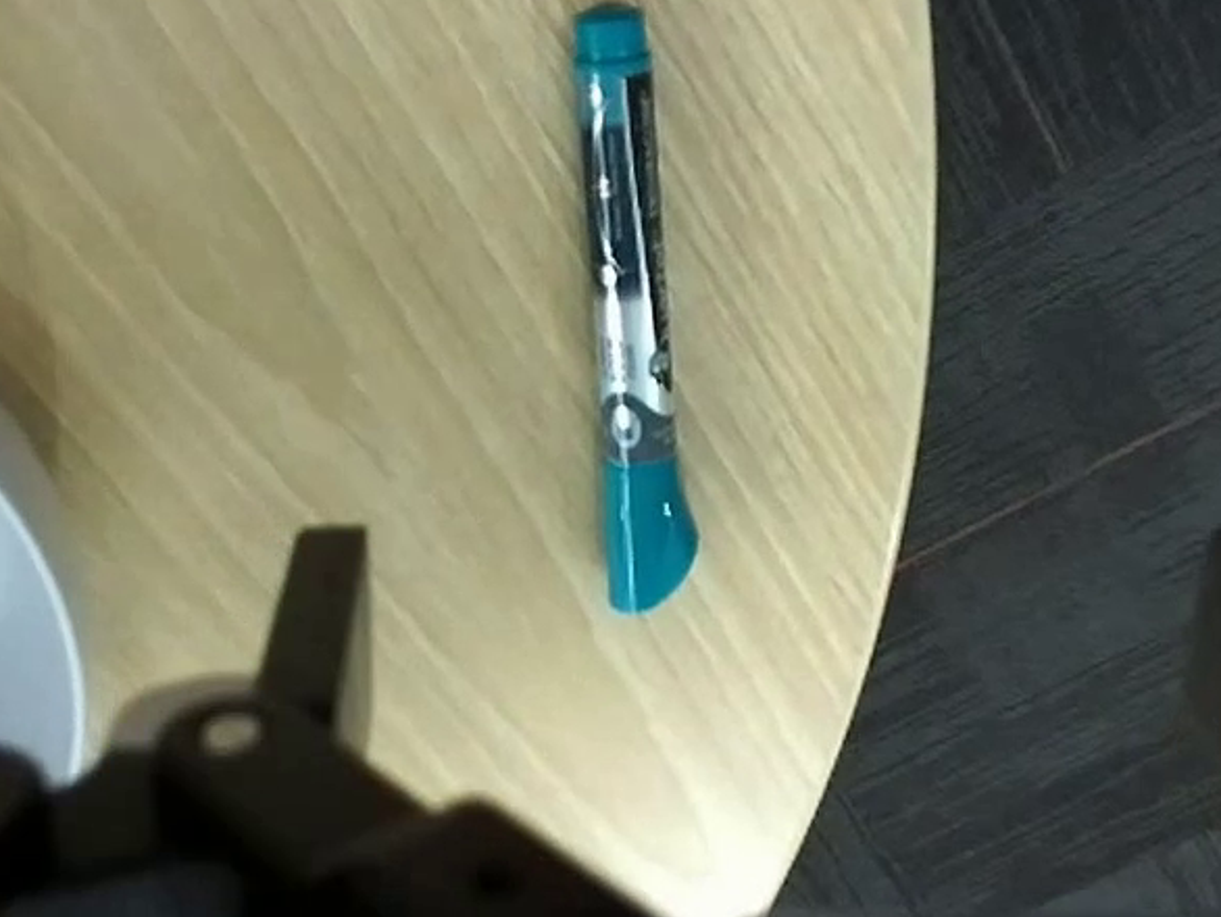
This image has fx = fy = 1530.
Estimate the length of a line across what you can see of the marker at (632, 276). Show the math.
Actual size: about 13.4 cm
Opposite edges: (615, 4), (654, 605)
Apparent size = sqrt((654 - 615)^2 + (605 - 4)^2) = 602 px
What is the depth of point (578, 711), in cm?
38.3
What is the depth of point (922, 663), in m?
1.215
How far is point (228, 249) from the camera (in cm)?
33.0
